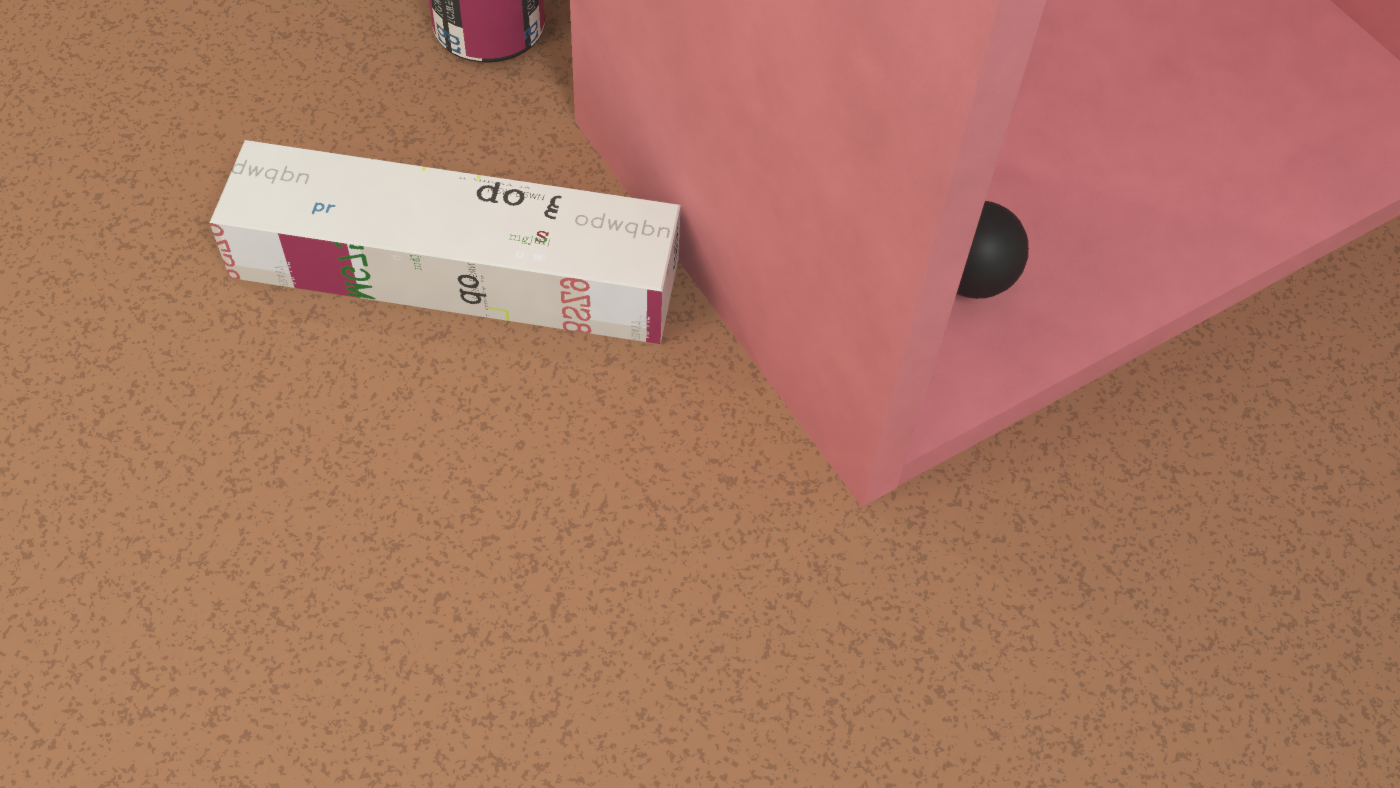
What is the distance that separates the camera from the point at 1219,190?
666mm

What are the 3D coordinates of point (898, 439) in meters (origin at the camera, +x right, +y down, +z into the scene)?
(0.073, 0.017, 0.559)

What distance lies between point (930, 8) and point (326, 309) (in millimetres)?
324

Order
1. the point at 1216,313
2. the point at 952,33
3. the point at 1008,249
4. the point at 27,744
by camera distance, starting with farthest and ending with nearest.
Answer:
the point at 1216,313 → the point at 1008,249 → the point at 27,744 → the point at 952,33

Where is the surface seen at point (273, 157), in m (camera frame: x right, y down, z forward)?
(-0.176, -0.098, 0.627)

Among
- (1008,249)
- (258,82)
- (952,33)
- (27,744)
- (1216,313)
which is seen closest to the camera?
(952,33)

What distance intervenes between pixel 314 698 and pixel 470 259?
179mm

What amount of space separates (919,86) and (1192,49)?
0.34m

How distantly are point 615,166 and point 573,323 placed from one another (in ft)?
0.28

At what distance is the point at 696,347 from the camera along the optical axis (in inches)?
24.82

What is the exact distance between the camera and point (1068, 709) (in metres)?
0.55

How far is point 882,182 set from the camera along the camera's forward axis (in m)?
0.47

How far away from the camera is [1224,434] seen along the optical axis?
24.32 inches

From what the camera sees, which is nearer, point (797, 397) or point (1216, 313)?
point (797, 397)

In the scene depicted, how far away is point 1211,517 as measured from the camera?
59.7 centimetres

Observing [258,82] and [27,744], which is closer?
[27,744]

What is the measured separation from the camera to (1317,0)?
2.409 feet

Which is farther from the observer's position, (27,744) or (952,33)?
(27,744)

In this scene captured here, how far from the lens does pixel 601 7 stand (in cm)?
60.6

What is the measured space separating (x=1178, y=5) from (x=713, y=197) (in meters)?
0.29

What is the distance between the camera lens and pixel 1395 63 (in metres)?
0.71

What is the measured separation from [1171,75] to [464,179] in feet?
1.08

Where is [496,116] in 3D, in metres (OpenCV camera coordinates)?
(-0.093, -0.127, 0.695)
